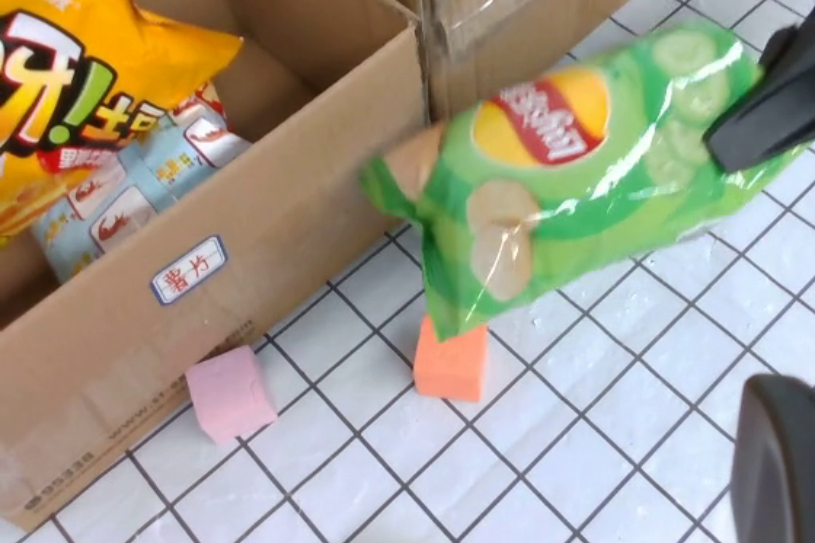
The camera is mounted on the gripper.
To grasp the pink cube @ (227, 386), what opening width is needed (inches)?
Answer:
1.5 inches
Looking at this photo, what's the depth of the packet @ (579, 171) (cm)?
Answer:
40.2 centimeters
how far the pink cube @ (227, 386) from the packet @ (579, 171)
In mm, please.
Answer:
221 millimeters
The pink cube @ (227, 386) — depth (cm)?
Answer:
47.0 centimeters
